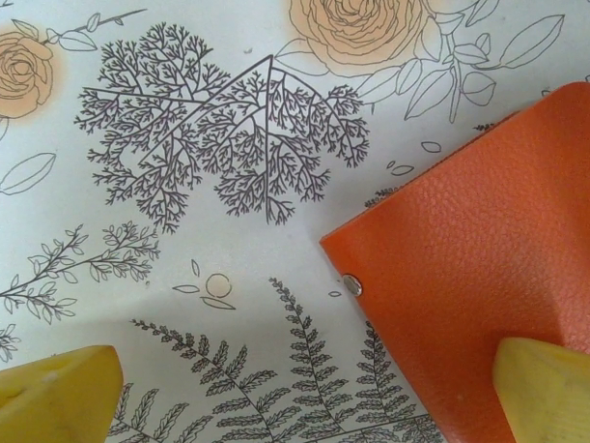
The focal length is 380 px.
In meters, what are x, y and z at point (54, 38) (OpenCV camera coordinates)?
(-0.073, -0.055, 0.114)

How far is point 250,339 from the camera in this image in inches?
4.29

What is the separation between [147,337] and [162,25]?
9.2 centimetres

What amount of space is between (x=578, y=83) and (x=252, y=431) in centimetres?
12.4

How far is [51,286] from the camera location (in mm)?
114

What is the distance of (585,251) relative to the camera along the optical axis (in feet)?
0.288

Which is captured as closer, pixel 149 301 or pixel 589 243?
pixel 589 243

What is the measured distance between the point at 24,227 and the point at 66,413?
0.214 feet

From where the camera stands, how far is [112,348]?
0.303ft

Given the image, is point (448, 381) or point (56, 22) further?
point (56, 22)

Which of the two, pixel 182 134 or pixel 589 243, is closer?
pixel 589 243

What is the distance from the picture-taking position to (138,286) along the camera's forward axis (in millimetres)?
112

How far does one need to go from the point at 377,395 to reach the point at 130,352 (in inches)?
2.88

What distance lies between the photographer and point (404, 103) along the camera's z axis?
4.14 inches

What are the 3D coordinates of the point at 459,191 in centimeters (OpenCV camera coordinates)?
(3.9, -0.7, 9.0)

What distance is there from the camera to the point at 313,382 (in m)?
0.107

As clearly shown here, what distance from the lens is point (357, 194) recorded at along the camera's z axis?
10.6cm

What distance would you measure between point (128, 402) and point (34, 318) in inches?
1.53

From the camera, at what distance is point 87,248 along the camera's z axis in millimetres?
113

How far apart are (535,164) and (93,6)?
0.429ft

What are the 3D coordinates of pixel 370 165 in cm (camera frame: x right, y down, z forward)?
(2.1, -1.6, 10.6)
